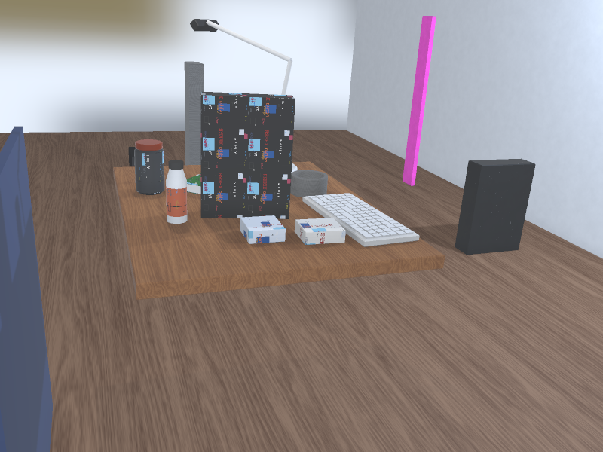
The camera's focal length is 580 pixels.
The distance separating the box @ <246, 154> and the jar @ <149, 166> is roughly twenty-eight centimetres.
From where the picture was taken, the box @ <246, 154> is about one hundred twenty-one centimetres away.
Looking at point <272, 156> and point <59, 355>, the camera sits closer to point <272, 156>.
